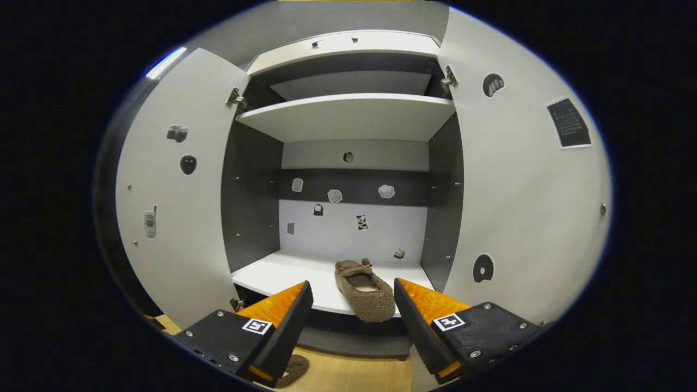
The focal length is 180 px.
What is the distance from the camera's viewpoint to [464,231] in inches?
10.01

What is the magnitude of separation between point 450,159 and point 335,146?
361mm

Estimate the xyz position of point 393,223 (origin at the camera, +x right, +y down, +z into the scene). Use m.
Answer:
(0.143, 0.086, 0.542)

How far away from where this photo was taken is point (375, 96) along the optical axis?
0.880 ft

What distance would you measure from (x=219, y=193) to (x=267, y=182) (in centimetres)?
20.2

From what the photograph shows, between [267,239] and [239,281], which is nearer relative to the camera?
[239,281]

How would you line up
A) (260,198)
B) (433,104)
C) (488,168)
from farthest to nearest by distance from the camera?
1. (260,198)
2. (433,104)
3. (488,168)

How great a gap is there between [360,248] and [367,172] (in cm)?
28.5

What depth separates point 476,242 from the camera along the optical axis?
0.207 metres

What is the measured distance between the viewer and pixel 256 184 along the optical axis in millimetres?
438

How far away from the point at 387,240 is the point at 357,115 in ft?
1.411

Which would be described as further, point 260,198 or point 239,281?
point 260,198

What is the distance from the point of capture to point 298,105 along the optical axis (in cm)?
29.9

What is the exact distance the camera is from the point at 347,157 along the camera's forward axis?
550 mm

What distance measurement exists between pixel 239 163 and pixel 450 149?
497 mm

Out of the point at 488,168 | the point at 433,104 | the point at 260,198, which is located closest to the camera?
the point at 488,168

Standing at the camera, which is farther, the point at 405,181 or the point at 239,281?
the point at 405,181

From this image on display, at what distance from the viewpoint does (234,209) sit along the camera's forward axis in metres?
0.355

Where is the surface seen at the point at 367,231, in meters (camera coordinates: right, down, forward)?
(0.060, 0.115, 0.555)

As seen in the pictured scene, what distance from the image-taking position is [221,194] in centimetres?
30.5

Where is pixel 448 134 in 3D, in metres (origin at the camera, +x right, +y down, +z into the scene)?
(0.230, -0.173, 0.327)

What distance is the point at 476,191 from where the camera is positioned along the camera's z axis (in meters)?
0.223

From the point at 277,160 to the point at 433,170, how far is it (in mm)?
499
